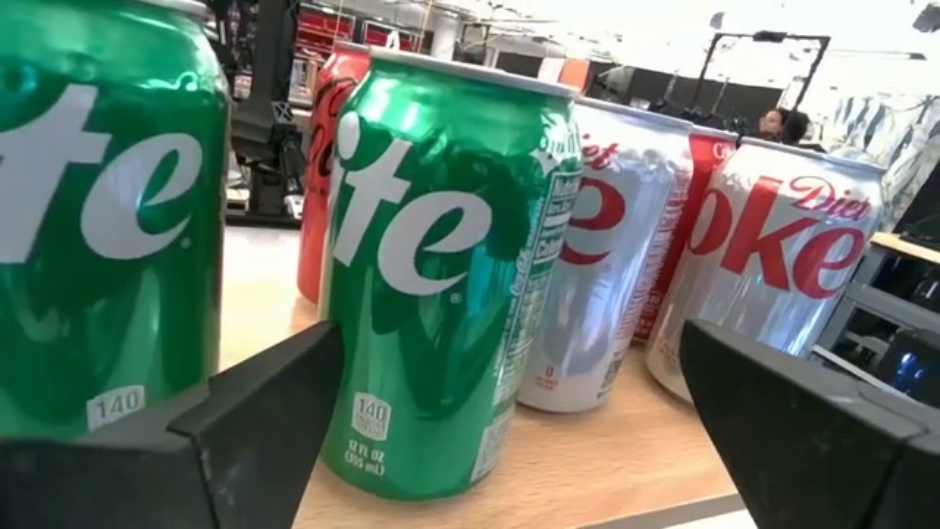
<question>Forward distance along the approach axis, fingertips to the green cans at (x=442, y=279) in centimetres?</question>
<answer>0.8</answer>
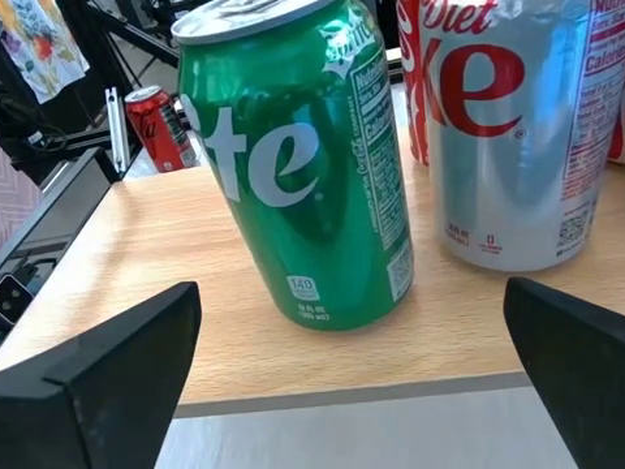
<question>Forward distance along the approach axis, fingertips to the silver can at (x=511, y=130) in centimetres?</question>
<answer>4.7</answer>
